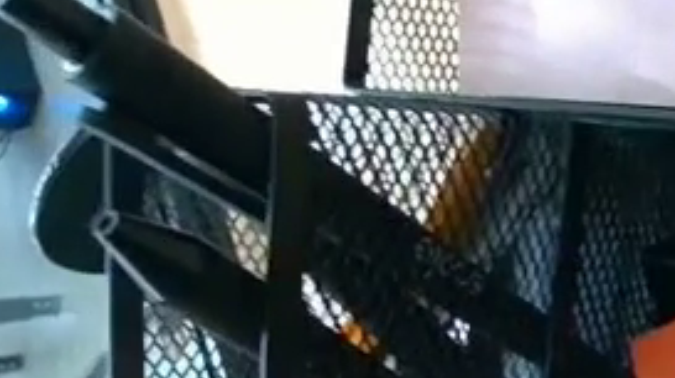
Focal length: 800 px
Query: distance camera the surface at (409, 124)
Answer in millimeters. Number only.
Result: 141
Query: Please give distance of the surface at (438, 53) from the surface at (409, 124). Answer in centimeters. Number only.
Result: 3
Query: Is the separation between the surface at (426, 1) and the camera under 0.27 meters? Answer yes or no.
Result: yes
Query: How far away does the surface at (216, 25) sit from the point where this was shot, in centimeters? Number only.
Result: 33
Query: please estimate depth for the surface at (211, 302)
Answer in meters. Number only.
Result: 0.11
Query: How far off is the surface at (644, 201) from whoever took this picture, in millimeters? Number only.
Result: 149
